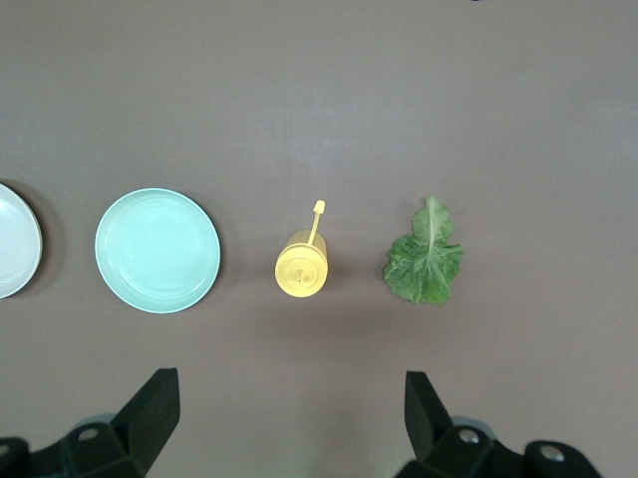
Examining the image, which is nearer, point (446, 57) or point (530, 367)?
point (446, 57)

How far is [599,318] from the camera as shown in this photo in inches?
24.48

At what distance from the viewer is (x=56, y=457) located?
100mm

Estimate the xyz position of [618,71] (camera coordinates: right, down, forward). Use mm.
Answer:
(441, -252, 568)

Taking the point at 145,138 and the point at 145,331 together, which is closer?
the point at 145,138

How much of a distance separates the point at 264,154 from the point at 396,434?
0.52 meters

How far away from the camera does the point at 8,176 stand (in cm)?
61.4

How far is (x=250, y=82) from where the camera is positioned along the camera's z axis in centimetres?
58.3

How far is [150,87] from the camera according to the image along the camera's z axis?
58.8 centimetres

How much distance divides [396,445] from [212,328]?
37.6 centimetres

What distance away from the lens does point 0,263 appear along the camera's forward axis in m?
0.62

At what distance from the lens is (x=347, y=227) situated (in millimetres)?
612

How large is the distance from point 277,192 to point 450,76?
0.31 m

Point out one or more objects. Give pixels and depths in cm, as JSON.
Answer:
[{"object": "lettuce", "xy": [425, 262], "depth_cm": 59.7}]

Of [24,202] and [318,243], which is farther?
[24,202]

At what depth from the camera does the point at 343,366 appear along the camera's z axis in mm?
646

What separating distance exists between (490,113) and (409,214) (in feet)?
0.64

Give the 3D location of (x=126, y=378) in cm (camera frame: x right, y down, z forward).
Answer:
(-33.6, 23.8, 65.9)
